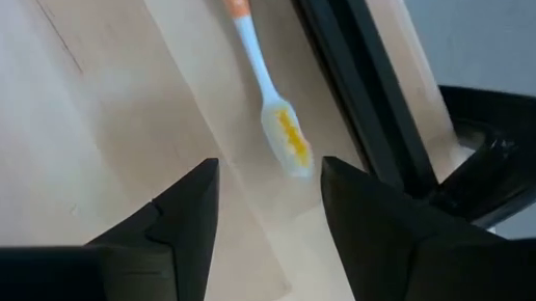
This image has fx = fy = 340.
gripper needs to line up with the black frame rail seen at (350, 69). which way should it move sideways, left or right?

right

To bring the orange toothbrush seen at (257, 57) to the black frame rail seen at (350, 69), is the motion to the right or to the left in the image?

right

With a forward move of 7.4 cm, do the fingertips end up short of where they'd be level with the orange toothbrush seen at (257, 57)?

no

